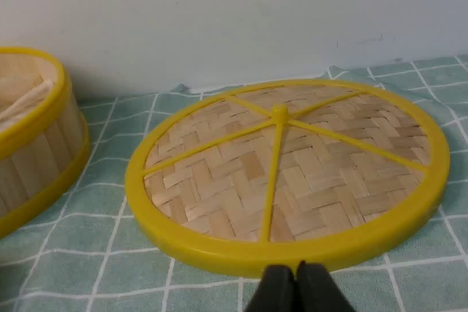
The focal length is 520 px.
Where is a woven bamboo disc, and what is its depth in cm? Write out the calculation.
Location: (287, 174)
Opposite edges: (127, 193), (448, 160)
Size in pixels = √((448 − 127)² + (193 − 160)²) = 323 px
Physical size ≈ 24.1 cm
Depth = focal length × physical size / size in pixels = 520 × 24.1 / 323 = 38.8 cm
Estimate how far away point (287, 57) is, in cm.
57.7
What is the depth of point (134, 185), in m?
0.402
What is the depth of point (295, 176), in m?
0.376
